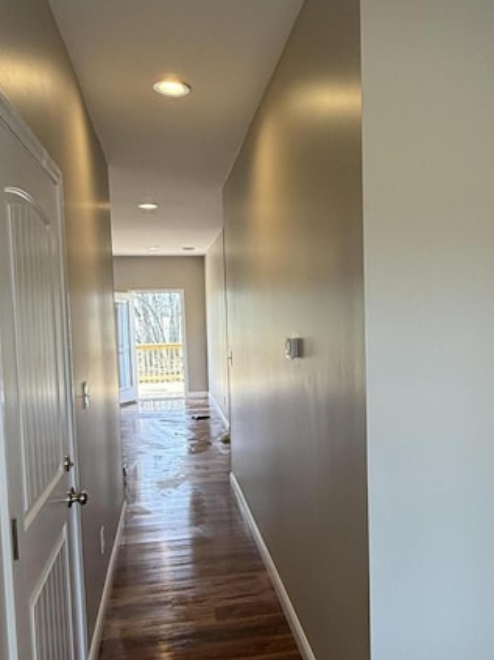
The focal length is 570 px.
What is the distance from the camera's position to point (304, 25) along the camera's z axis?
2232 mm

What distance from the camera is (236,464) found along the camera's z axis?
16.7 ft

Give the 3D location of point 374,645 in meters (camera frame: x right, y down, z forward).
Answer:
(0.38, 0.93, 1.59)

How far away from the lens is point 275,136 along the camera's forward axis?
288cm

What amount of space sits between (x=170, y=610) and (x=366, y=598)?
6.02 ft

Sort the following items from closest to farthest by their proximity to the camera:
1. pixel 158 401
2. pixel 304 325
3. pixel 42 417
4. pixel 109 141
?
pixel 42 417
pixel 304 325
pixel 109 141
pixel 158 401

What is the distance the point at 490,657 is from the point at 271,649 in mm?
1287

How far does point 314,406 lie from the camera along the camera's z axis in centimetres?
223

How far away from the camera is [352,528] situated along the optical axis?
1.74 meters

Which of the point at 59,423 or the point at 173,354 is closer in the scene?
the point at 59,423

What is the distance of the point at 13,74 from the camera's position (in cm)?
171

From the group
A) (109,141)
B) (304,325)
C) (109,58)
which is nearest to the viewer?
(304,325)

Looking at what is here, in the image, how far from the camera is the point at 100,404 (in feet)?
11.2

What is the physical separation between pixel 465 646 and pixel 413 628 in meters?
0.19

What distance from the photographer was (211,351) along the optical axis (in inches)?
397

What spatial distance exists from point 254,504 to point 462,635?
2.51m

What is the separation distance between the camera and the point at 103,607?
121 inches

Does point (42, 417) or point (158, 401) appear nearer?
point (42, 417)

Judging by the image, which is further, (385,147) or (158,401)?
(158,401)

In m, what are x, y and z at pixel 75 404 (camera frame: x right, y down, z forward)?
(-0.71, 0.33, 2.51)

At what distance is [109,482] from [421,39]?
121 inches

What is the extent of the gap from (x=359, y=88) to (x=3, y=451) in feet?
4.29

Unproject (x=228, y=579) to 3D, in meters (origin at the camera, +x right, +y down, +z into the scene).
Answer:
(-0.10, 1.53, 3.44)
